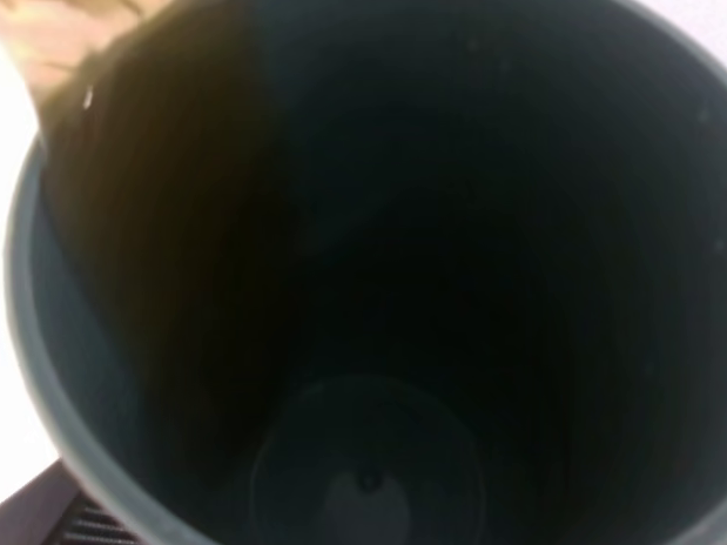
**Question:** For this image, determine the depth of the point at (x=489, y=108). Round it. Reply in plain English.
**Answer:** The distance between the lens and the point at (x=489, y=108) is 11 centimetres.

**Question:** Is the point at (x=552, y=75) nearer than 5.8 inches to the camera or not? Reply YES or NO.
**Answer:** YES

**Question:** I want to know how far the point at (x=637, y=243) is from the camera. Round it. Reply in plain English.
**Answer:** Seen from the camera, the point at (x=637, y=243) lies at a depth of 11 centimetres.

